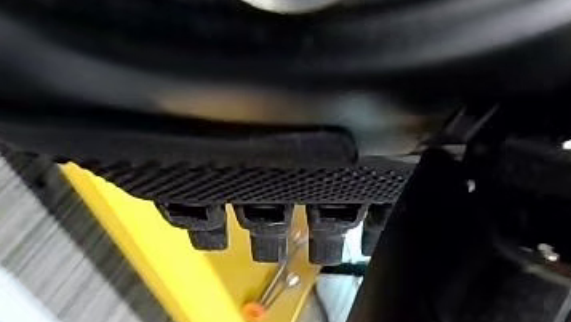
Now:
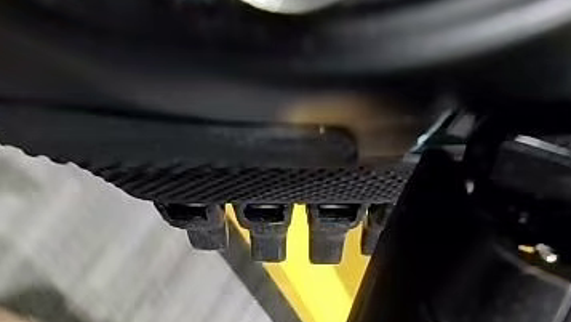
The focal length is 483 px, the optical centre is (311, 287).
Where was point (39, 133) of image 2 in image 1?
on the gripper
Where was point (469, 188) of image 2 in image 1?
on the gripper
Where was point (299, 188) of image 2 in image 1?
on the gripper
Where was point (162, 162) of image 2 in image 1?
on the gripper
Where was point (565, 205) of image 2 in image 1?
on the gripper
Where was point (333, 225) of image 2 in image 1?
on the gripper
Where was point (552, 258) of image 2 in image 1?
on the gripper
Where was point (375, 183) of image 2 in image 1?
on the gripper
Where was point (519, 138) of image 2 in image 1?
on the gripper
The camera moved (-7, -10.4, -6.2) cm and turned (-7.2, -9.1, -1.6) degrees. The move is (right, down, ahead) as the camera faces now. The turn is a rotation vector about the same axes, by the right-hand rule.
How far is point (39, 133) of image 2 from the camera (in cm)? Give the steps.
In image 1: it moves with the camera, so can't triangulate
Estimated depth ~ 6.2 cm
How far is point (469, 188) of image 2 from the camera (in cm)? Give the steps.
In image 1: it moves with the camera, so can't triangulate
Estimated depth ~ 6.0 cm
